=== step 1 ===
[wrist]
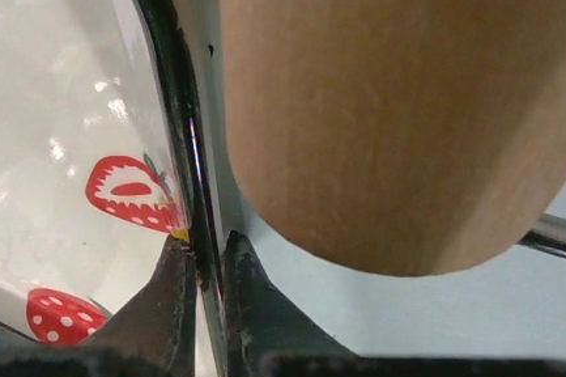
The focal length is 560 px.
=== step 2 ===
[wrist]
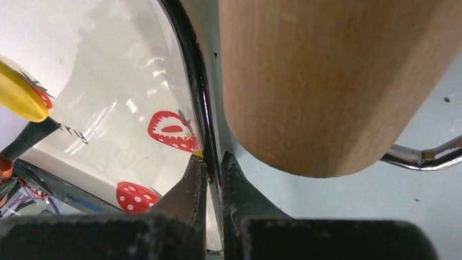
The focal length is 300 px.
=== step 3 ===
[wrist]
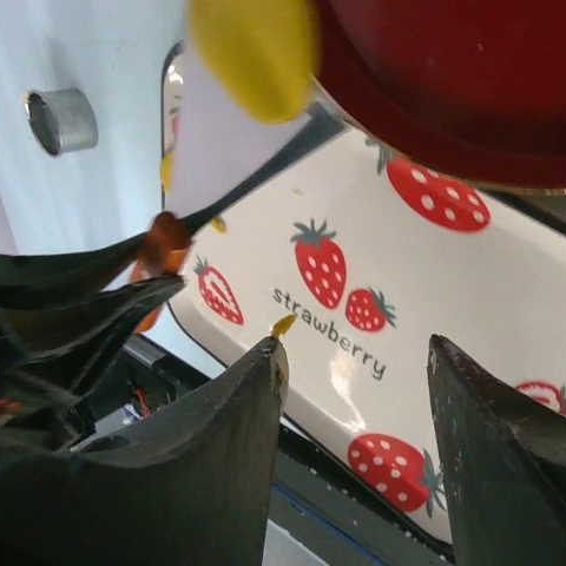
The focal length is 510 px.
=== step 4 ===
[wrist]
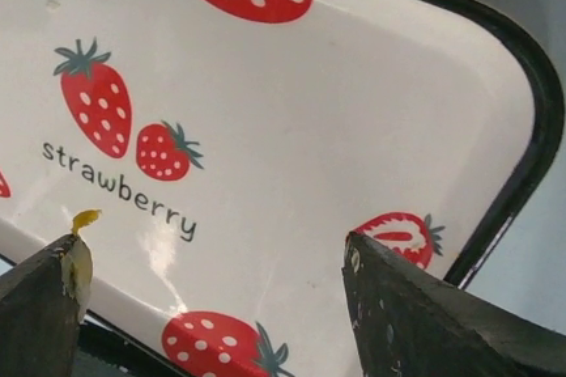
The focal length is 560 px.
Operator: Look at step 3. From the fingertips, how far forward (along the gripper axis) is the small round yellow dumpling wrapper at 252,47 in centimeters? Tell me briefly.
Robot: 7 centimeters ahead.
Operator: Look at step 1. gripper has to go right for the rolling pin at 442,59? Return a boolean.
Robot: True
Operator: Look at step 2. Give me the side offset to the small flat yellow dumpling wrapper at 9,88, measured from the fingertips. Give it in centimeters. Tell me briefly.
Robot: Just about 14 centimeters to the left.
